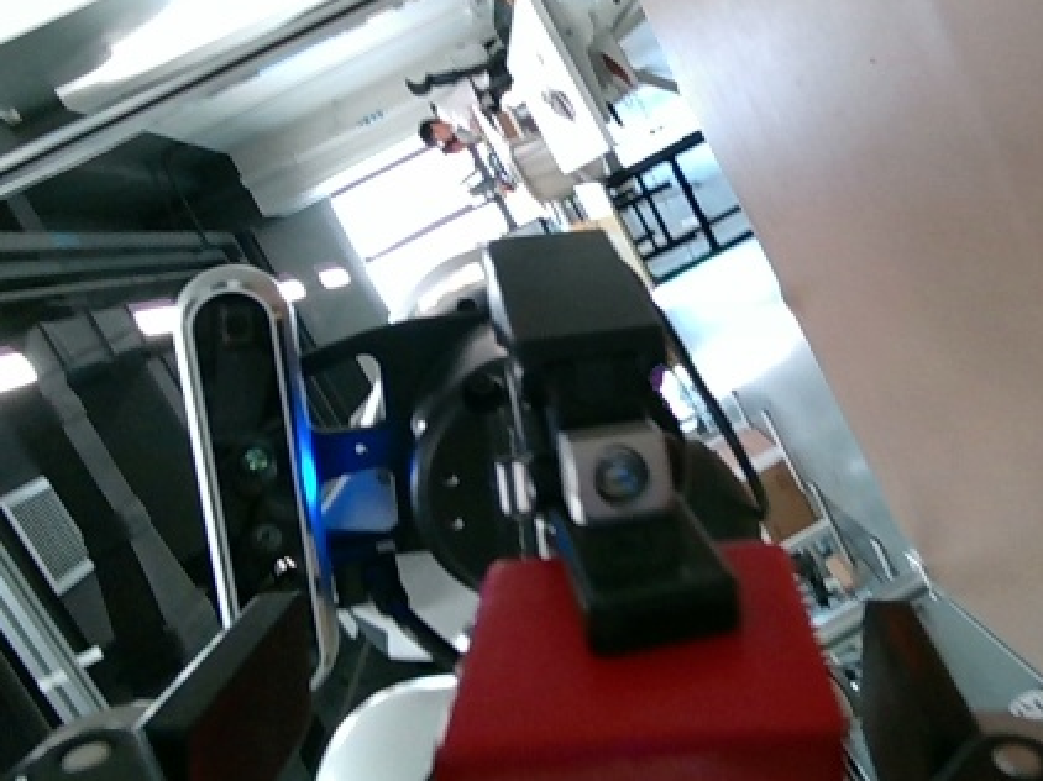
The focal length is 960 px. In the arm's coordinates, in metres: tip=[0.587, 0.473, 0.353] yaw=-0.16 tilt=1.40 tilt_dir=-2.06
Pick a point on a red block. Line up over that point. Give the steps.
Red block: pixel (641, 717)
Going straight down, the gripper lands at: (696, 566)
Error right in the image ≈ 0.013 m (measured parallel to the ground, though from here the point appears left of the landing spot)
Error up in the image ≈ 0.024 m (measured parallel to the ground, though from here the point appears below the landing spot)
Image right, in the arm's axes = (cos(yaw), sin(yaw)) = (cos(-0.16), sin(-0.16)) = (0.987, -0.159)
Image up, in the arm's axes = (-sin(yaw), cos(yaw)) = (0.159, 0.987)
Move = error right · image right + error up · image up = 0.013 · (0.987, -0.159) + 0.024 · (0.159, 0.987) = (0.017, 0.022) m
Goal = tip + move = (0.587, 0.473) + (0.017, 0.022) = (0.604, 0.495) m
Length of the move = √(0.017² + 0.022²) = 0.028 m
Lined up before moving (within 0.02 m)? 0.028 ≥ 0.02, so no
